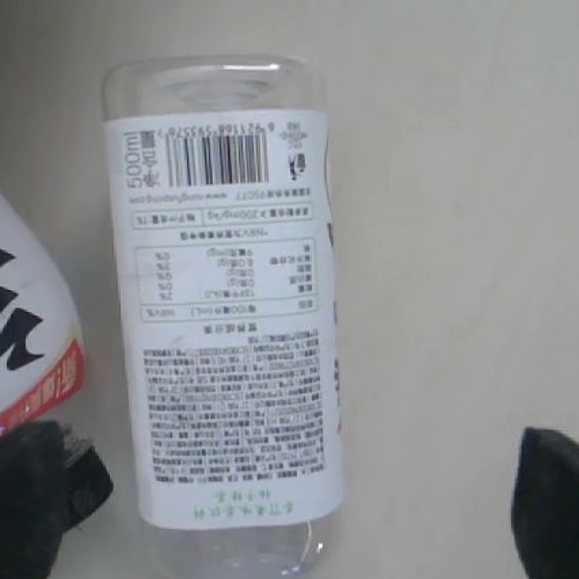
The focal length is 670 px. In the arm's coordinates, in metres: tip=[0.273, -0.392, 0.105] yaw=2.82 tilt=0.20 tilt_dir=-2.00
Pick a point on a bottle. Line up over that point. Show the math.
Bottle: at (227, 311)
Where the gripper would land: (293, 381)
Offset right in the picture: about -0.017 m
Offset up in the picture: about 0.019 m
Picture right, in the arm's axes = (cos(yaw), sin(yaw)) = (cos(2.82), sin(2.82)) = (-0.949, 0.316)
Picture up, in the arm's axes = (-sin(yaw), cos(yaw)) = (-0.316, -0.949)
Move = offset right * picture right + offset up * picture up = -0.017 * (-0.949, 0.316) + 0.019 * (-0.316, -0.949) = (0.010, -0.023) m
Goal = tip + move = (0.273, -0.392) + (0.010, -0.023) = (0.283, -0.415) m
Length of the move = sqrt(0.010^2 + (-0.023)^2) = 0.025 m
Lined up before the move (within 0.02 m)? 0.025 >= 0.02, so no
